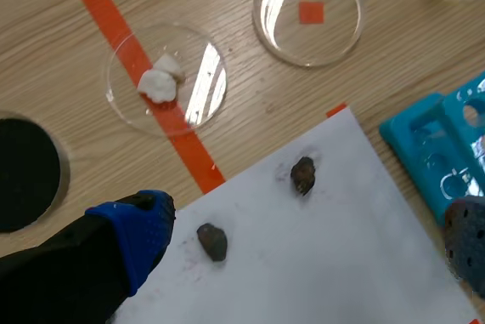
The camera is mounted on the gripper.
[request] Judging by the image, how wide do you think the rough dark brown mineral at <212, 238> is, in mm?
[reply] 17 millimetres.
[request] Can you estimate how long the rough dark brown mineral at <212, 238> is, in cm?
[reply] 2.9 centimetres.
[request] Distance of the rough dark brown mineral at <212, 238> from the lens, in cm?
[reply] 23.7 centimetres.
